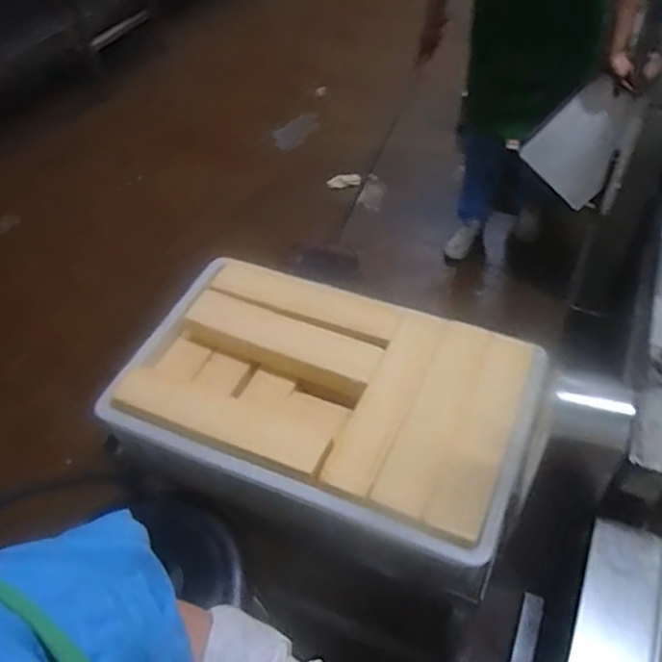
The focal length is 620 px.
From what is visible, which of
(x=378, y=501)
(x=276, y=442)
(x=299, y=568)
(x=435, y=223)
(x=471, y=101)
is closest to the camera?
(x=378, y=501)

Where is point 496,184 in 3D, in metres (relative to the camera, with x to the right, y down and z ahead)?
(0.574, -0.511, 2.149)

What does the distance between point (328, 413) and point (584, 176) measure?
49.36 inches

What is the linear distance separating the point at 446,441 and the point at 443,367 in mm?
131

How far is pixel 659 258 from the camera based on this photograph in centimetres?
85.5

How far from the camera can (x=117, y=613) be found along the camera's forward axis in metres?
0.318

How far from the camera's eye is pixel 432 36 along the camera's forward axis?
1848 mm

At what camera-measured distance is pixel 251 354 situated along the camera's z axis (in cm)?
108.1

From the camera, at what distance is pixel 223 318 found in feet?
3.583

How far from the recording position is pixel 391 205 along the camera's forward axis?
2304 mm

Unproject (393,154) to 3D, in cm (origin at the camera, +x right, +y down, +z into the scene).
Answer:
(22.9, -65.2, 227.9)

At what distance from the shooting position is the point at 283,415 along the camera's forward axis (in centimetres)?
98.1

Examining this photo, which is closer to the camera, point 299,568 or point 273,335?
point 273,335

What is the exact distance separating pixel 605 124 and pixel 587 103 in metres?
0.078

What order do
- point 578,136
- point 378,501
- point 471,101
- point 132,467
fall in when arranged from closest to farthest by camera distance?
point 378,501
point 132,467
point 578,136
point 471,101

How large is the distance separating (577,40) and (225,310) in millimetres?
1263

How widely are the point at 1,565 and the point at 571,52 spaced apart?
6.065 feet

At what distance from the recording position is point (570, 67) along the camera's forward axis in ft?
5.681

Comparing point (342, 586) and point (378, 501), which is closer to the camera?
point (378, 501)

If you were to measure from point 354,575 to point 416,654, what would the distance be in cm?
21.4

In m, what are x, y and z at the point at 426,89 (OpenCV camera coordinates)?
(0.316, -0.799, 2.038)

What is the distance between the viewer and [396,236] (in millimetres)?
2305
